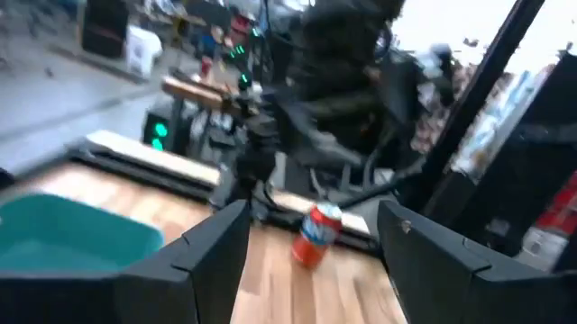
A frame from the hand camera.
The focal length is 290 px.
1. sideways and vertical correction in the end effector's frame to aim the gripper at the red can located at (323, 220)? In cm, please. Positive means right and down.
[4.8, 22.3]
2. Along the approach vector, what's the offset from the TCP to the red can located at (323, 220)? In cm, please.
36.9
